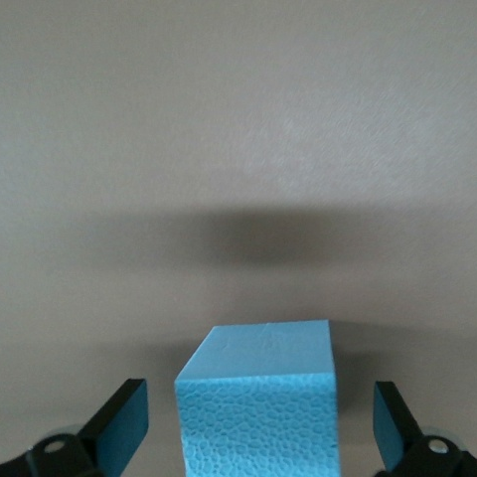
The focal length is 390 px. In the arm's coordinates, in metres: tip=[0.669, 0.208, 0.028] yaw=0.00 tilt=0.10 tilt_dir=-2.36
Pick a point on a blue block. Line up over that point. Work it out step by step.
Blue block: pixel (257, 407)
Spot straight below the gripper: (262, 388)
Error right in the picture ≈ 0.003 m
Error up in the picture ≈ 0.009 m (measured in the arm's xy plane; from this camera angle, the point appears below the landing spot)
Picture right, in the arm's axes = (cos(yaw), sin(yaw)) = (cos(0.00), sin(0.00)) = (1.000, 0.000)
Picture up, in the arm's axes = (-sin(yaw), cos(yaw)) = (0.000, 1.000)
Move = error right × picture right + error up × picture up = 0.003 × (1.000, 0.000) + 0.009 × (0.000, 1.000) = (0.003, 0.009) m
Goal = tip + move = (0.669, 0.208) + (0.003, 0.009) = (0.672, 0.217) m
Distance to move = √(0.003² + 0.009²) = 0.009 m
Lined up already (within 0.02 m)? 0.009 < 0.02, so yes
